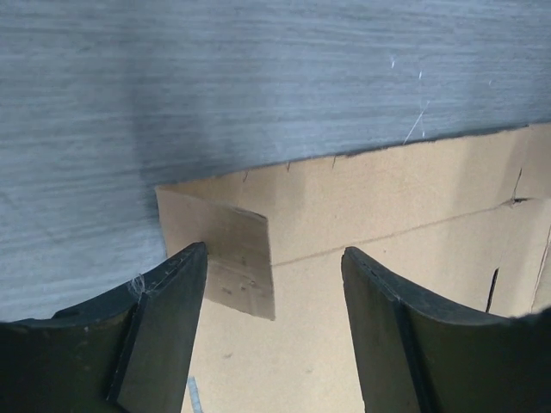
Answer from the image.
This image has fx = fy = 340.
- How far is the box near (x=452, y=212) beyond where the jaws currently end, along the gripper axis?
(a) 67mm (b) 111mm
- a
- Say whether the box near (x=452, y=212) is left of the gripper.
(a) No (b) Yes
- a
